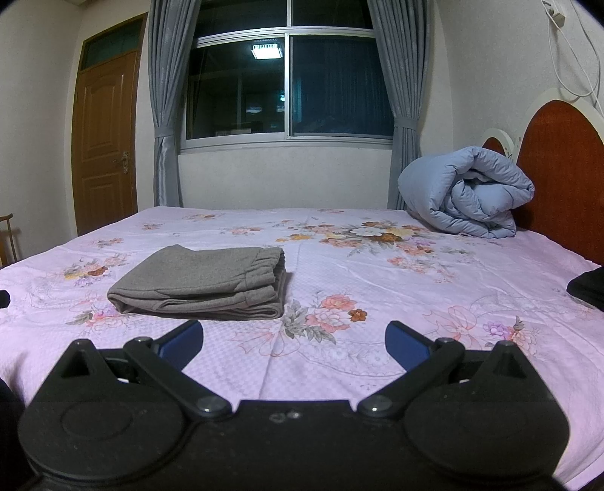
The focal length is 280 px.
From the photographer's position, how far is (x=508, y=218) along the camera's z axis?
0.86 meters

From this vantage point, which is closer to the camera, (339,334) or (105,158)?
(339,334)

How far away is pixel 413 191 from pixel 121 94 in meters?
2.30

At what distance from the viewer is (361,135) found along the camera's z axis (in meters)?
1.80

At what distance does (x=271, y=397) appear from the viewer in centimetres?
25.1

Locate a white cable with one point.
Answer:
(574, 57)

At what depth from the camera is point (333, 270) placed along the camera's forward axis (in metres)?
0.57

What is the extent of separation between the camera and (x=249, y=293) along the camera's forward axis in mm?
405

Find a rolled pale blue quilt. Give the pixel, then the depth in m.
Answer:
(464, 193), 0.844 m

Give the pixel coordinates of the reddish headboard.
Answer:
(559,166)

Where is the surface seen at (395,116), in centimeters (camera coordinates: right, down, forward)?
(66.2, -94.8, 162.8)

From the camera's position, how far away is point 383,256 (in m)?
0.67

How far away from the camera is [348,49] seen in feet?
5.30

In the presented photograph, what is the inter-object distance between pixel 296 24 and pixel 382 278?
2064 millimetres

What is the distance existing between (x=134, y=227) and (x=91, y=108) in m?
1.79

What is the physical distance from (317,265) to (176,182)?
5.415ft

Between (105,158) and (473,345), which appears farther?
(105,158)

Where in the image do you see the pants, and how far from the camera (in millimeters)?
(200, 283), 406 millimeters

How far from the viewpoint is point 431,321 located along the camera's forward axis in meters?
0.37

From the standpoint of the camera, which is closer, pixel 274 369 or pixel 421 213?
pixel 274 369

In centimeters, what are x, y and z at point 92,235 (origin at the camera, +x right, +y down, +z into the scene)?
(-81.9, -9.1, 90.8)
